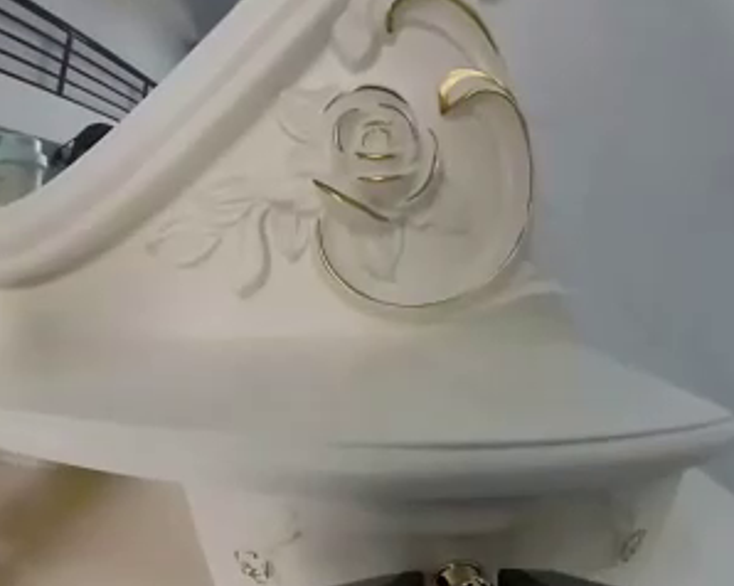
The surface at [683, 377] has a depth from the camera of 21.9 centimetres.
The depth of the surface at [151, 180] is 20.3 centimetres.
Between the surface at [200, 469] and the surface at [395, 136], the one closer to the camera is the surface at [200, 469].
